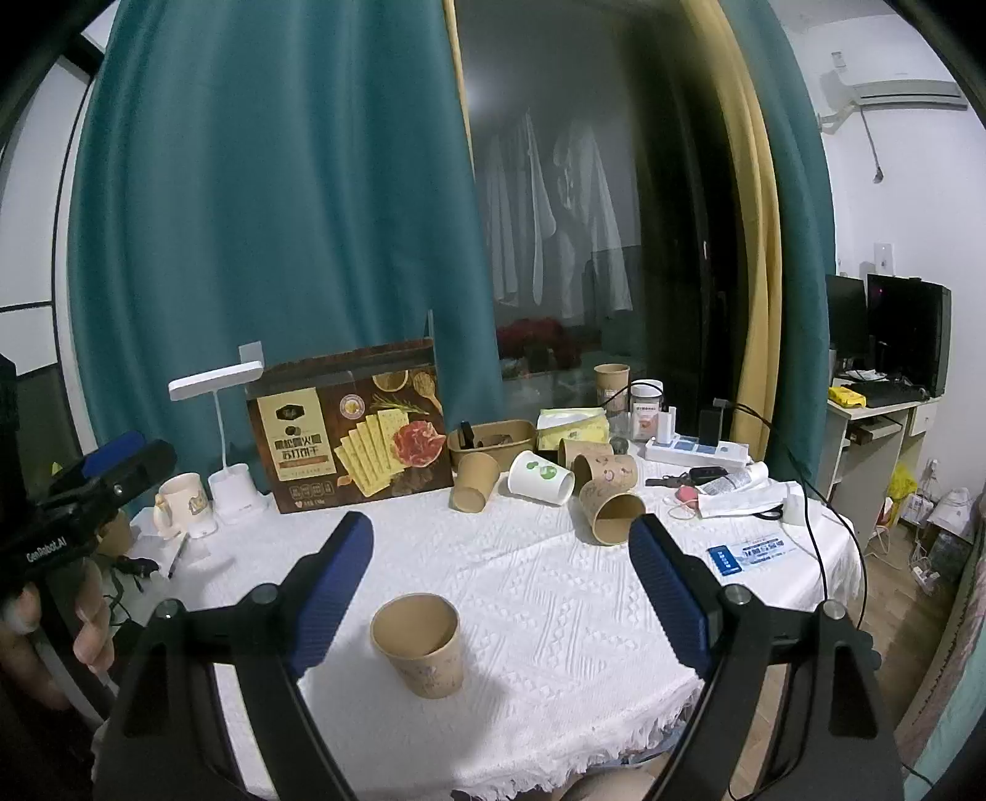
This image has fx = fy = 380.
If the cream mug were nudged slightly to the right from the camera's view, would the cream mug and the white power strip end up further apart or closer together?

closer together

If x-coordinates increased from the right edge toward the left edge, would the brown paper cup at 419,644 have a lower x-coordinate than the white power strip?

no

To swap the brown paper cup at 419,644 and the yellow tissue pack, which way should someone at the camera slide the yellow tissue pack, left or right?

left

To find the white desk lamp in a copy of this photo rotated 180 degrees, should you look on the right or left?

right

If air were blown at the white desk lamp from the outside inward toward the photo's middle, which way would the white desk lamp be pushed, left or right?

right

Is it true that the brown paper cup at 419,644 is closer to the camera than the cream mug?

yes

